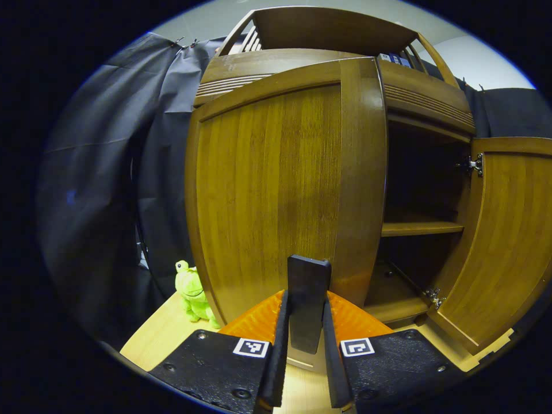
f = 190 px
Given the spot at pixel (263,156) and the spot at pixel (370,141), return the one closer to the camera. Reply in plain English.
The spot at pixel (370,141), I think.

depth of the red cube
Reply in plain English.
This photo doesn't show any red cube.

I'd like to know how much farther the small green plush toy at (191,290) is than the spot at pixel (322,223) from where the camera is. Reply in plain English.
It's 26 cm deeper.

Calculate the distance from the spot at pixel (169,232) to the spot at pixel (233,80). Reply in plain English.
Roughly 63 cm in a straight line.

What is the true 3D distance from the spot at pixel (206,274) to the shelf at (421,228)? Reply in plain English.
Just about 39 cm.

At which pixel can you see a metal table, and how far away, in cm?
This photo doesn't show any metal table.

